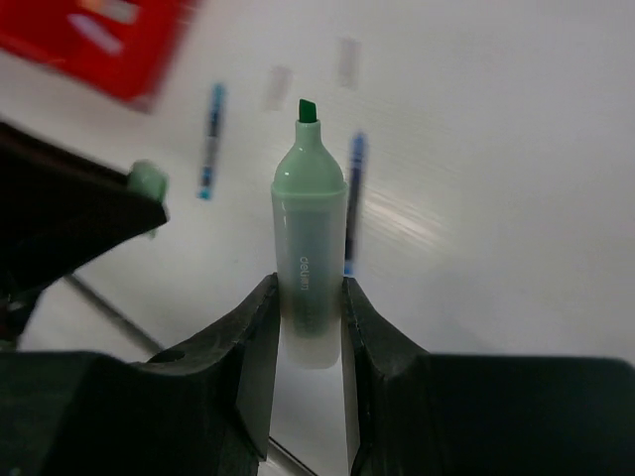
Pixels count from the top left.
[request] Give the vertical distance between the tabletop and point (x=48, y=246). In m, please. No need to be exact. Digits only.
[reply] 0.18
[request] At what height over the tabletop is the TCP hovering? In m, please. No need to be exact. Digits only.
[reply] 0.16
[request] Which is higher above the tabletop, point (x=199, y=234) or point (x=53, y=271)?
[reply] point (x=53, y=271)
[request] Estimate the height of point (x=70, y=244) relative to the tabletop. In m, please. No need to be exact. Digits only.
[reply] 0.17
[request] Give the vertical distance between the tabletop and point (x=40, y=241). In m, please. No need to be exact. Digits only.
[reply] 0.18
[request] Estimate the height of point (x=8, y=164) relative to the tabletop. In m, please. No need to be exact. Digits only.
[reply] 0.20
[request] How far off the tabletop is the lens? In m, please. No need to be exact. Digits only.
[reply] 0.30
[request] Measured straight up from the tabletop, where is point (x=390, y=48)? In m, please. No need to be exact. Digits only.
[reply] 0.00
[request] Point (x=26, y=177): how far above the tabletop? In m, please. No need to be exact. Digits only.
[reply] 0.19
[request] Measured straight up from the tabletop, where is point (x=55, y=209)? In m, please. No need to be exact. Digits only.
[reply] 0.18
